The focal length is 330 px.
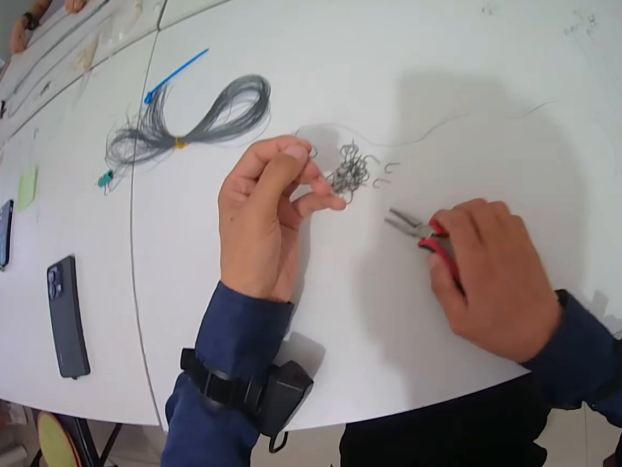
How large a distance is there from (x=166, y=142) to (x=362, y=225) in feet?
0.86

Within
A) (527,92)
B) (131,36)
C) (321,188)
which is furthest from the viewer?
(131,36)

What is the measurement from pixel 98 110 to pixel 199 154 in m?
0.28

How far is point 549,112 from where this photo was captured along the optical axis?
29.2 cm

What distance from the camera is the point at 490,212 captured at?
0.749ft

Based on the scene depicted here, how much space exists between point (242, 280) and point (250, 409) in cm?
11.4

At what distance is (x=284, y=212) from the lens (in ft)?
0.89

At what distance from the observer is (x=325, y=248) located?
0.30m

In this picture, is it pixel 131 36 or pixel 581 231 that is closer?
pixel 581 231

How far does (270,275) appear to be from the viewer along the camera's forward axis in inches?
9.20

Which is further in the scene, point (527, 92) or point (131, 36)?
point (131, 36)

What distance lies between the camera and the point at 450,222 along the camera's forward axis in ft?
0.80

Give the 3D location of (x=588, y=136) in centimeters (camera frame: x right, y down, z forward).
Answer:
(31.5, -11.9, 27.1)

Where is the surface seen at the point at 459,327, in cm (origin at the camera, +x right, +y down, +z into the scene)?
(11.1, 7.2, 22.6)

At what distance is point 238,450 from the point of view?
241mm

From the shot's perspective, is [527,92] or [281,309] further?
[527,92]

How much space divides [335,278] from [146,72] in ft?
1.41

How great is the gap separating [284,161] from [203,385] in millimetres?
180

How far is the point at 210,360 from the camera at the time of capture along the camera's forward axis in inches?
9.12

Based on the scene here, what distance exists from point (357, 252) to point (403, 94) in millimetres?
179

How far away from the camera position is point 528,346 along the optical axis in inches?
7.55

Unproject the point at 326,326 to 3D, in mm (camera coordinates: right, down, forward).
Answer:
(12, 83, 287)

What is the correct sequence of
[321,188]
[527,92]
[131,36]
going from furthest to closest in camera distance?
[131,36], [527,92], [321,188]
